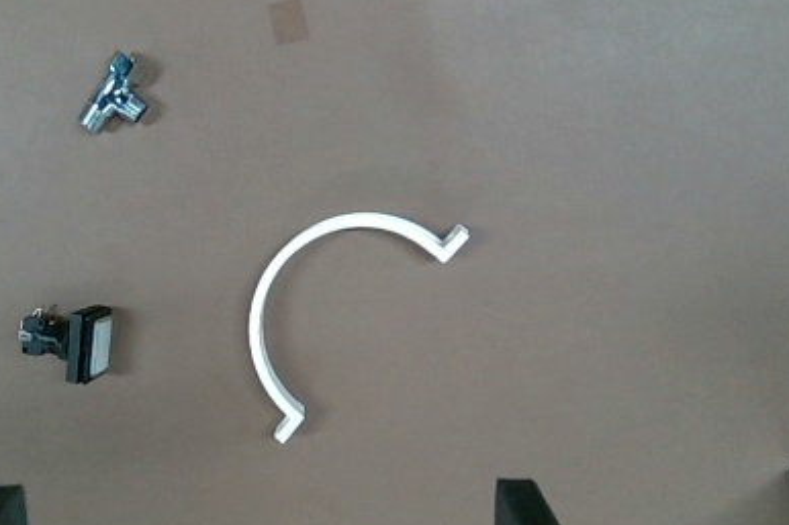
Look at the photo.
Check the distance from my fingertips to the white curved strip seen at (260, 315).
approx. 39.5cm

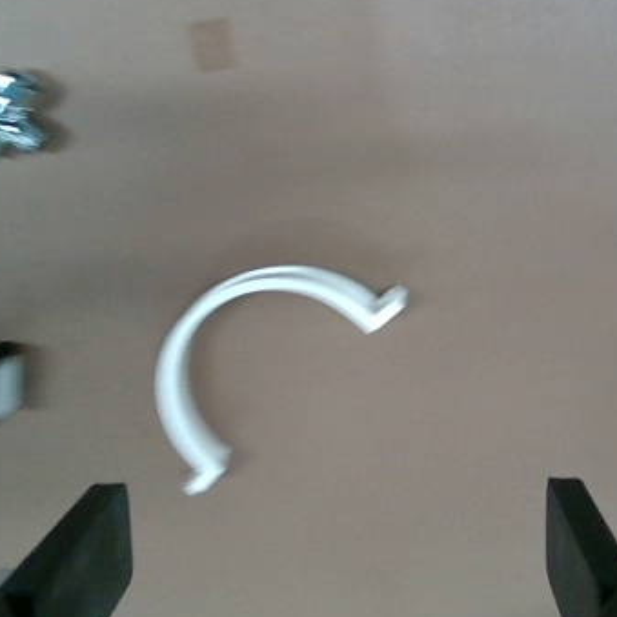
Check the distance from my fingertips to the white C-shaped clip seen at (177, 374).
approx. 32.8cm

